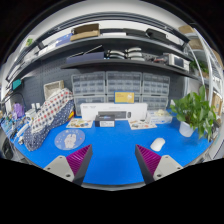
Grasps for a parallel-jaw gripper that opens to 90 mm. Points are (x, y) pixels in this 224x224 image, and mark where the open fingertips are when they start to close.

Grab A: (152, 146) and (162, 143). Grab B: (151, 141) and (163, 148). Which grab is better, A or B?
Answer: B

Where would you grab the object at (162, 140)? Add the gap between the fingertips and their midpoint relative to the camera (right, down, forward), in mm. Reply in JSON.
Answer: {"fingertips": [[152, 142], [163, 147]], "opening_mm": 77, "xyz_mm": [256, 187, 419]}

